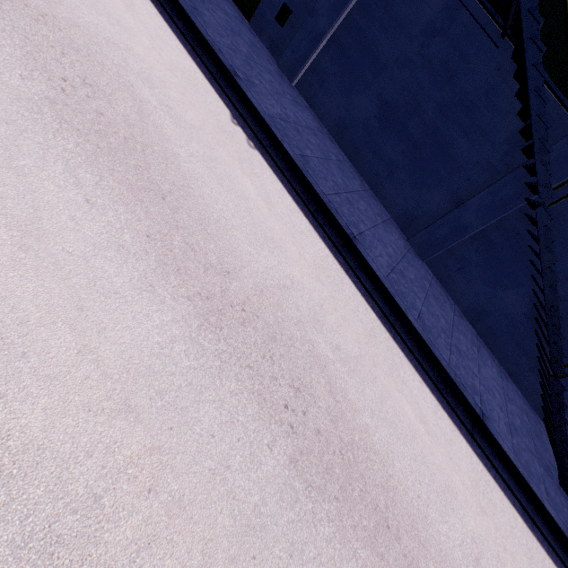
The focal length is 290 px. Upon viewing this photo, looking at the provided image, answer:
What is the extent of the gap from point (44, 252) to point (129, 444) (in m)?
1.81

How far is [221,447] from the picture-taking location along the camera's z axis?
269 cm

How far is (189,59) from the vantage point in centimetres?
652

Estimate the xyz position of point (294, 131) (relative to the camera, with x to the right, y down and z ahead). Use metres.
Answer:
(0.30, -4.25, 8.01)

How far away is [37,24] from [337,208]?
19.5 ft

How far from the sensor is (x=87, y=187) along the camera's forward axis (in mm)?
3157

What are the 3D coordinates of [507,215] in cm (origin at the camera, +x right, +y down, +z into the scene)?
(670, -204, 858)

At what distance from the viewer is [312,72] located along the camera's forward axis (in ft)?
33.4

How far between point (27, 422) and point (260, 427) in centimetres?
195

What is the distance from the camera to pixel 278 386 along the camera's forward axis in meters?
3.49

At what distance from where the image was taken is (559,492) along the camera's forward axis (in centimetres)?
732

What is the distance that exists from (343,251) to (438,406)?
3.81 m

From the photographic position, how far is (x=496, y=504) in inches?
215

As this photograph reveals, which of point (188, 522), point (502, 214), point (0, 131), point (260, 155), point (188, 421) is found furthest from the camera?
point (502, 214)

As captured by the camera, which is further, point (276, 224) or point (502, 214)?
point (502, 214)

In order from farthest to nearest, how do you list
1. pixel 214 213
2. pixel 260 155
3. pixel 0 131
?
pixel 260 155 → pixel 214 213 → pixel 0 131

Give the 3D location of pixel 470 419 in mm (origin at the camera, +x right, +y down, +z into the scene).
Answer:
(4230, 3072, 6483)

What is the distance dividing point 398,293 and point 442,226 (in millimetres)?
3992

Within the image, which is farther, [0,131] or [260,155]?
[260,155]

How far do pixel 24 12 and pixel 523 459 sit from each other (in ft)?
40.8

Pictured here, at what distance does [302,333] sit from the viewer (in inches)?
169

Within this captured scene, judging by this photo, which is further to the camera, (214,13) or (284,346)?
(214,13)

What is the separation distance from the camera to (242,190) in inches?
204
